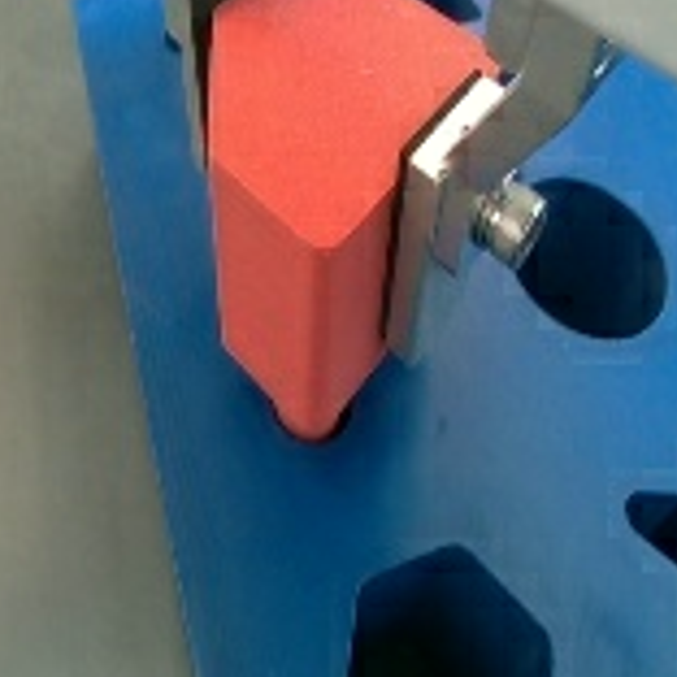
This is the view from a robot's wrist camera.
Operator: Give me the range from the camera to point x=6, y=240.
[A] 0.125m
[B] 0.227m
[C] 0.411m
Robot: [B] 0.227m
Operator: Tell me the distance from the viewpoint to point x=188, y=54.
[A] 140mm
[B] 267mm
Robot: [A] 140mm
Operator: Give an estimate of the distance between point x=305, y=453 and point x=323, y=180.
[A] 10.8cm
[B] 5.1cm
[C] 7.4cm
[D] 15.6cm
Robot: [B] 5.1cm
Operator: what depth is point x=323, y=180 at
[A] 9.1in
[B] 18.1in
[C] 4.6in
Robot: [C] 4.6in
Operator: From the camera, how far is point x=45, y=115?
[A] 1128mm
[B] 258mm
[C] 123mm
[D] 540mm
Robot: [B] 258mm
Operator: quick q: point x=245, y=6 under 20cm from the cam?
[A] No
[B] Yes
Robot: [B] Yes
